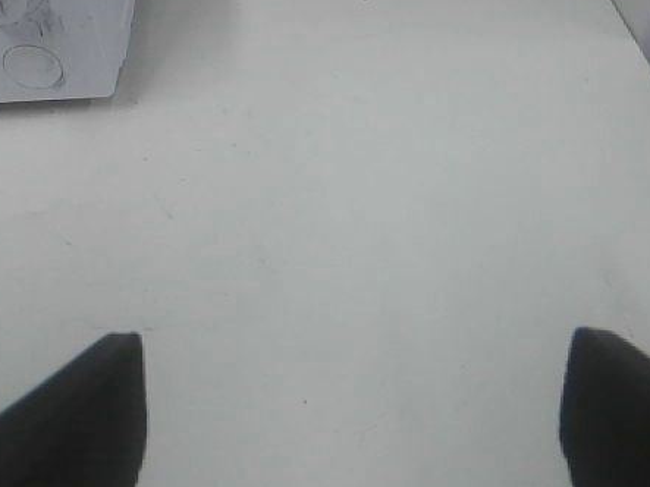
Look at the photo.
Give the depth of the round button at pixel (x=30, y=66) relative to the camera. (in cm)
47.9 cm.
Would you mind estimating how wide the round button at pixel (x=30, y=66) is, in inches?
1.4 in.
